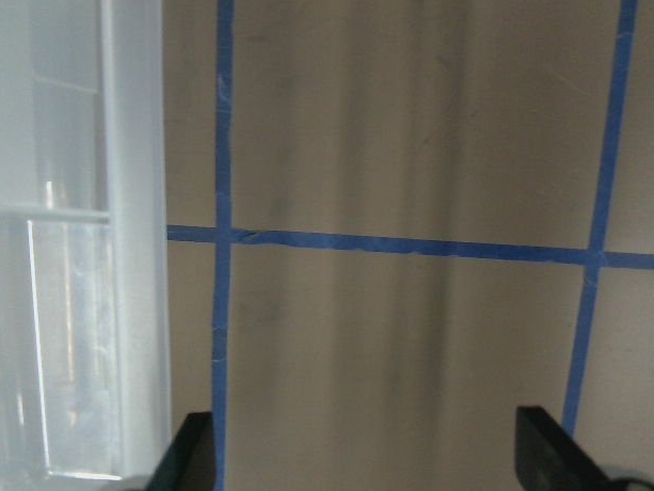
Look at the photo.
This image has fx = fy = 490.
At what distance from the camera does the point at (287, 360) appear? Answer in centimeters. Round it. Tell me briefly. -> I'd estimate 33 centimetres.
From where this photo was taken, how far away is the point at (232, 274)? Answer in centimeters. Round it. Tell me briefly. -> It's 32 centimetres away.
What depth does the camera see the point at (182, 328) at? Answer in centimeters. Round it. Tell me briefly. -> 33 centimetres or so.
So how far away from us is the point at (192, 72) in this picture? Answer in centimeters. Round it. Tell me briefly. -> 30 centimetres.
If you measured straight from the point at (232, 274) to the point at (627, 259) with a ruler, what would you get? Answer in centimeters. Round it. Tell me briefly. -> Just about 25 centimetres.
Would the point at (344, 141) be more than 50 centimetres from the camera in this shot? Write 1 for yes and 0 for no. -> 0
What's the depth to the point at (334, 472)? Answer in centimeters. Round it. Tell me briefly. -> 34 centimetres from the camera.
